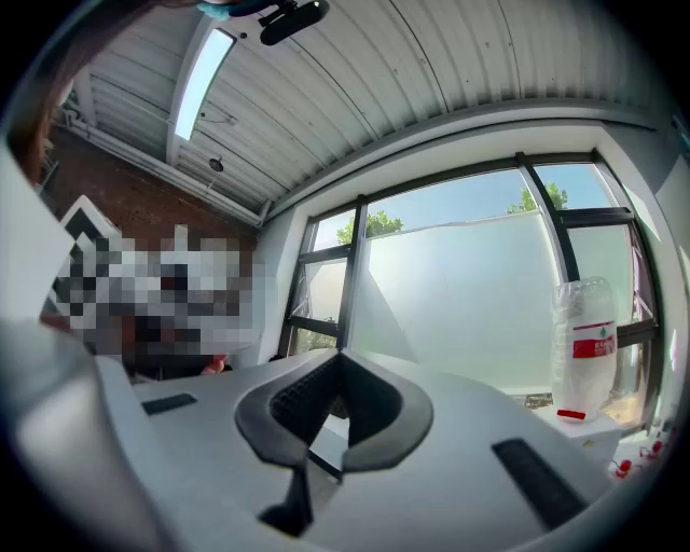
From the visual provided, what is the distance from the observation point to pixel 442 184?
4.254 ft

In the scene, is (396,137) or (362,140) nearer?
(396,137)

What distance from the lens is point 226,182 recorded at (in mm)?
2002

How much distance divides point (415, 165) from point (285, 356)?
8.126 feet

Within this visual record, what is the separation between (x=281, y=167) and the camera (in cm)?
179.9

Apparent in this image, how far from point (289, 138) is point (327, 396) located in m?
2.081

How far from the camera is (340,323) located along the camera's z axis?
139.0 cm

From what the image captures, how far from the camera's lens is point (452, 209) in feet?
3.868

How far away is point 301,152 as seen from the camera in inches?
62.50

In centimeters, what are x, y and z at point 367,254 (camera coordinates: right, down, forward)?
(22.6, -16.5, 158.7)

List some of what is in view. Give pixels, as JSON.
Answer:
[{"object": "bottle", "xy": [582, 346]}]

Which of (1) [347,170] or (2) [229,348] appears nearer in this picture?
(2) [229,348]

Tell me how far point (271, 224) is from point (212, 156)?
4.491ft

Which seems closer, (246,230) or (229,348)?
(229,348)

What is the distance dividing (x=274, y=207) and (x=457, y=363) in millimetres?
2952

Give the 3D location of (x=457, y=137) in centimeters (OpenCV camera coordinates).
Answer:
(91.2, -108.0, 92.2)

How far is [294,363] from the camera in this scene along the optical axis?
0.082 meters

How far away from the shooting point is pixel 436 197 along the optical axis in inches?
51.32
